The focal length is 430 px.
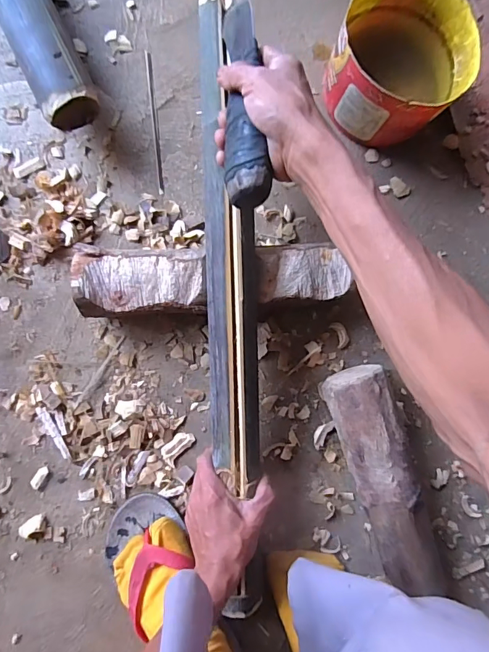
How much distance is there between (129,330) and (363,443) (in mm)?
297

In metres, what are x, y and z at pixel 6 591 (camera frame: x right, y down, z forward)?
(-0.270, 0.302, 0.483)

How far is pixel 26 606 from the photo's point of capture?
1.588 ft

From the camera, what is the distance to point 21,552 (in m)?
0.48

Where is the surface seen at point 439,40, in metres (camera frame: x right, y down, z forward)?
(0.232, -0.339, 0.526)

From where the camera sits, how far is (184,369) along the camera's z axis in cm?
52.1

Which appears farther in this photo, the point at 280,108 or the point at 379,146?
the point at 379,146

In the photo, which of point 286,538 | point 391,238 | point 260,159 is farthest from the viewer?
point 286,538

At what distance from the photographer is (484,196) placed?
22.28 inches

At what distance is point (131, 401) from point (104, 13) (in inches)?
18.48

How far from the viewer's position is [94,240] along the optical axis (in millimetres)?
515

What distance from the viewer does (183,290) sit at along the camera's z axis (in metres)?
0.46

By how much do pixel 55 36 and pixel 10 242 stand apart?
0.22 meters

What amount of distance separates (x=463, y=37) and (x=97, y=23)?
42.7 centimetres

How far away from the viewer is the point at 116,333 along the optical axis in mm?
515

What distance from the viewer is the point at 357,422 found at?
1.553 ft

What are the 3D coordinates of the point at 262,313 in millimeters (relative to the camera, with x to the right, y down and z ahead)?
(21, -14, 520)

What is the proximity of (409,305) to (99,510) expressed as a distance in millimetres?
419

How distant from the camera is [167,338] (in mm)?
522

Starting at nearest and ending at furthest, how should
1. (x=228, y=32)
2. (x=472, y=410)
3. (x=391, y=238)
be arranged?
(x=472, y=410), (x=391, y=238), (x=228, y=32)

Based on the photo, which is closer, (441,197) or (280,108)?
(280,108)

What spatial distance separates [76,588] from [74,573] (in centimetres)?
1.7

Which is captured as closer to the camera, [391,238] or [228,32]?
[391,238]
